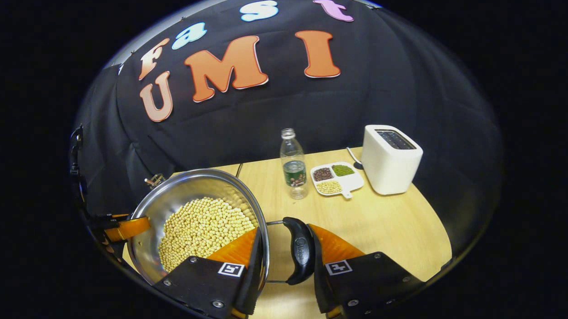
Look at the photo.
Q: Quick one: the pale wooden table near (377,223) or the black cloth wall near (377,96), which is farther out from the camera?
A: the black cloth wall
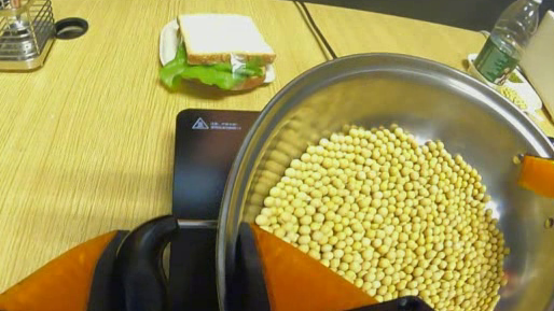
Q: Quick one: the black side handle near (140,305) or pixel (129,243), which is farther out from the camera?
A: pixel (129,243)
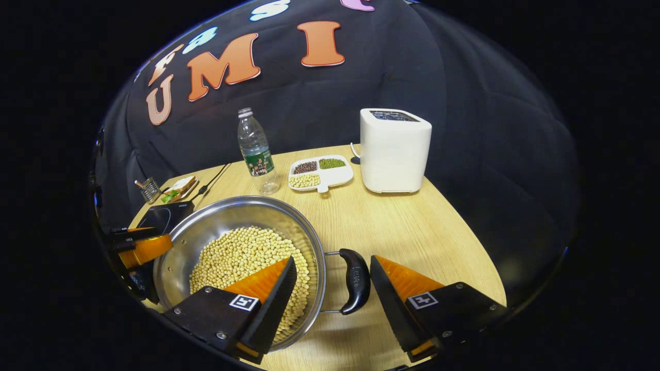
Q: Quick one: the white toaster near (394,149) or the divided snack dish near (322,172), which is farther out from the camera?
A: the divided snack dish
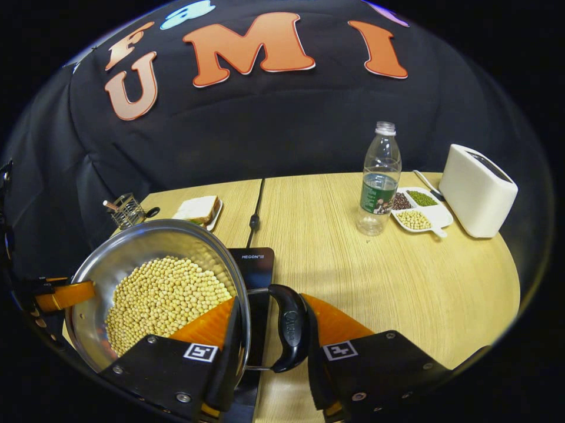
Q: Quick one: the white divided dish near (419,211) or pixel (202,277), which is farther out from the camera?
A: the white divided dish near (419,211)
